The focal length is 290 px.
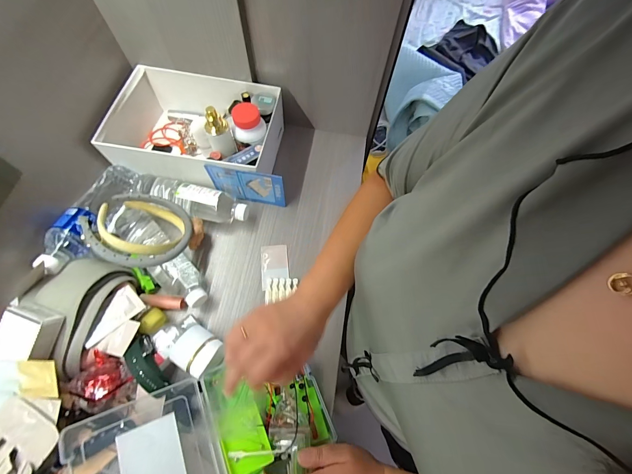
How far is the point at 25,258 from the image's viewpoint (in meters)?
0.462

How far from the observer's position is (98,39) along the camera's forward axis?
53.0 cm

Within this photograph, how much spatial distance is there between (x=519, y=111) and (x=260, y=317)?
30.1cm

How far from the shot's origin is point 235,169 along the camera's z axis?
1.698ft

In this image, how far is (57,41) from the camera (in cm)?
48.3

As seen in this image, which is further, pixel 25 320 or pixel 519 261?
pixel 25 320

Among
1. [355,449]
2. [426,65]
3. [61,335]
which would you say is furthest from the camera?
[426,65]

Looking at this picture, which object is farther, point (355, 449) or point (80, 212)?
point (80, 212)

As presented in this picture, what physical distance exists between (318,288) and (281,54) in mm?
477

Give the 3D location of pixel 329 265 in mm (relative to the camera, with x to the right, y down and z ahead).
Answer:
(17, 37, 369)

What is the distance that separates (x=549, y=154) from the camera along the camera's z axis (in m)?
0.168

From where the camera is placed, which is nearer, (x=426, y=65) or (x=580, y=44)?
(x=580, y=44)

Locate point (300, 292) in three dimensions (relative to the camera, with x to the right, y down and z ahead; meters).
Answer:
(-0.018, 0.069, 0.358)

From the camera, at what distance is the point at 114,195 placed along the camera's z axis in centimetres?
52.7

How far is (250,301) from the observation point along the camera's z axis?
0.524 m

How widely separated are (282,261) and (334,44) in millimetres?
445

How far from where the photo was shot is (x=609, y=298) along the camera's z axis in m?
0.141

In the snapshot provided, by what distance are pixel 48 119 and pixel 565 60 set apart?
679mm

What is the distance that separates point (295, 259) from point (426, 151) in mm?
334

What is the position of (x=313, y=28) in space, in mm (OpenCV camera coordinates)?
(-5, -390, 554)

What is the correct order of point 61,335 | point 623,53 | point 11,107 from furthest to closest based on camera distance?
1. point 11,107
2. point 61,335
3. point 623,53

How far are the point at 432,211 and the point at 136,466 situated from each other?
477 millimetres

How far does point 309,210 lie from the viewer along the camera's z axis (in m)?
0.620
